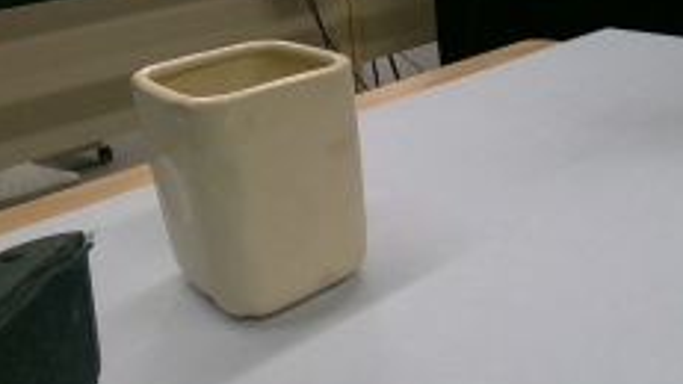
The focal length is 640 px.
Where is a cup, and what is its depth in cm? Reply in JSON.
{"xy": [246, 104], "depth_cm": 24.7}
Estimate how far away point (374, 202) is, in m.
0.395
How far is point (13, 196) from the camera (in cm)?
176.7
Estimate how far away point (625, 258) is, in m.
0.312
